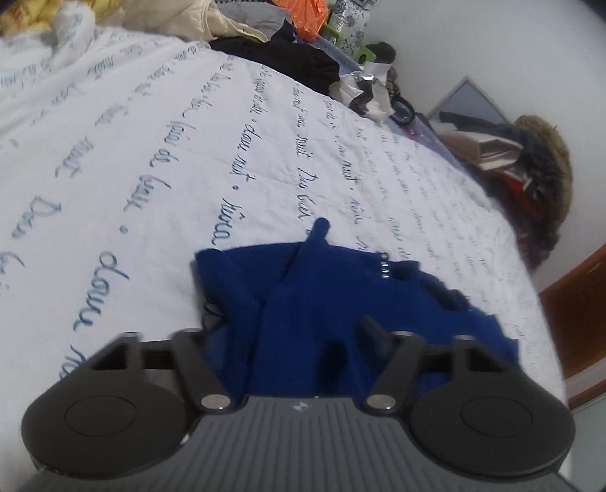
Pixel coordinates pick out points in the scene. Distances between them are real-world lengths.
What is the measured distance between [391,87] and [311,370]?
91.9cm

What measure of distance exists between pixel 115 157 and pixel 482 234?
0.682m

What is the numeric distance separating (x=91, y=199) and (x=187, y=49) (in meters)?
0.328

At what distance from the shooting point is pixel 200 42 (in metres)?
0.355

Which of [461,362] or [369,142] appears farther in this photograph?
[369,142]

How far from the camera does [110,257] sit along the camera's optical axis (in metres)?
0.135

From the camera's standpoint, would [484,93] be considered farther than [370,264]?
Yes

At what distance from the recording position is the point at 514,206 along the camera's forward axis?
138.3 cm

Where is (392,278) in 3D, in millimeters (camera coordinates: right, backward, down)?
(84, -245, 22)

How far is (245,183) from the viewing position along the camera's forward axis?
9.01 inches

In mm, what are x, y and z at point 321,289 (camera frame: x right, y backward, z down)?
(16, -196, 25)

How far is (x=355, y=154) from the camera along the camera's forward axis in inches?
15.00

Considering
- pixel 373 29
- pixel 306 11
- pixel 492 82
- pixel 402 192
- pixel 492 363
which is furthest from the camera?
pixel 373 29

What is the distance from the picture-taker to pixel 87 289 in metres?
0.118

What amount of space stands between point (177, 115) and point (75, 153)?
4.45 inches

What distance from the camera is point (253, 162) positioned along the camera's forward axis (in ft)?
0.822

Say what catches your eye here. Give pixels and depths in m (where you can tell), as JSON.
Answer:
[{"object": "fur-trimmed jacket", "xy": [538, 181]}, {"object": "small royal-blue knit garment", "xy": [341, 294], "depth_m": 0.203}, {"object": "white bedspread", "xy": [151, 151], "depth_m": 0.191}]

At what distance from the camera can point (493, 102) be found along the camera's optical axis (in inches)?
62.46
